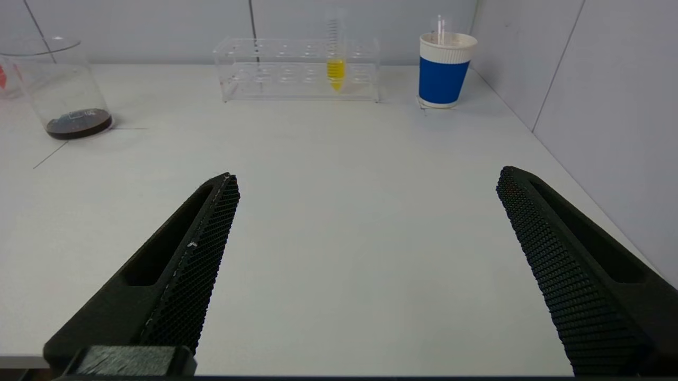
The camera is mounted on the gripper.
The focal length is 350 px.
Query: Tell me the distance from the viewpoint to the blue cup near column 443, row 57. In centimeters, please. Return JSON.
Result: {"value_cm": 45.5}
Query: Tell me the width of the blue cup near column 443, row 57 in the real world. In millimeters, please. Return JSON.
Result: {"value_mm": 64}
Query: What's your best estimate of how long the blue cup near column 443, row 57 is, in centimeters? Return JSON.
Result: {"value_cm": 10.6}
